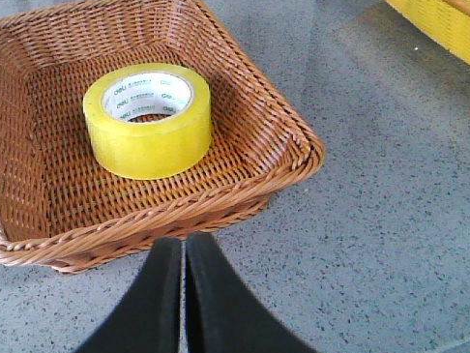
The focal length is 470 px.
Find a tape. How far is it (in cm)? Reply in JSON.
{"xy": [158, 149], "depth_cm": 37.4}
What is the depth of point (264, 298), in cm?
32.5
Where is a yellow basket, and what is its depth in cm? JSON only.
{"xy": [465, 23], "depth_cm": 48.3}
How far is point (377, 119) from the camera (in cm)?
46.3
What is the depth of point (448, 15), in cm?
50.3
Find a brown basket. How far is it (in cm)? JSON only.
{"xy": [50, 209], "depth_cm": 37.9}
